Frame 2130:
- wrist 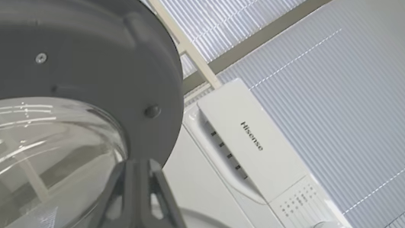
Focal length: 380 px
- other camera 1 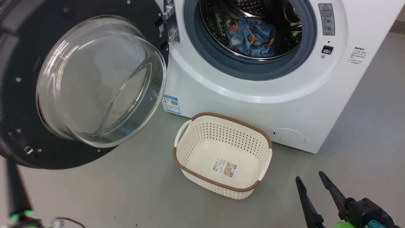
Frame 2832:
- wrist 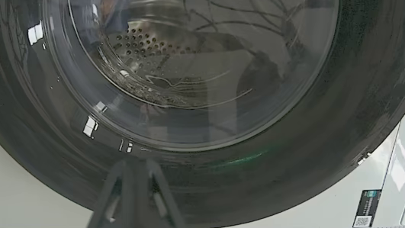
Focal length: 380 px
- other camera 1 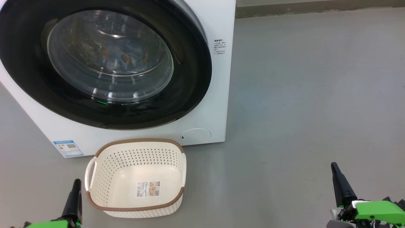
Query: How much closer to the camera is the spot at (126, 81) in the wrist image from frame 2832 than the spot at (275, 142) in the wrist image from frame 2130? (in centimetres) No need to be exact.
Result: 16 centimetres
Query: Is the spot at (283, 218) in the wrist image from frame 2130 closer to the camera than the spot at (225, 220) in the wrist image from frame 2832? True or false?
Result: false
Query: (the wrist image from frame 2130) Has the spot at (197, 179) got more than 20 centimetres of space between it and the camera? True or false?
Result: true
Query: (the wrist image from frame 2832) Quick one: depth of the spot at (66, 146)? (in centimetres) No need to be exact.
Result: 37 centimetres
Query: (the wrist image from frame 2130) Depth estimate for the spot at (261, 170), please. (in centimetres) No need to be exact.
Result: 53 centimetres
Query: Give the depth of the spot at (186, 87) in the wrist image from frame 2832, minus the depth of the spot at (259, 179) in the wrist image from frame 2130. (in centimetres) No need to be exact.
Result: -14 centimetres
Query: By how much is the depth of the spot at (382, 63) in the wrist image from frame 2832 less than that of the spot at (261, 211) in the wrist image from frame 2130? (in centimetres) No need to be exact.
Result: 19 centimetres
